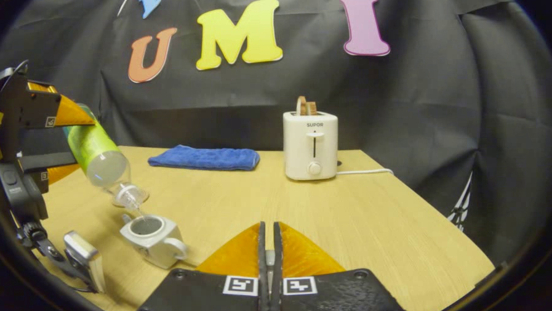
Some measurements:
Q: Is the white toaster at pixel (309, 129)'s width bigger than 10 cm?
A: Yes
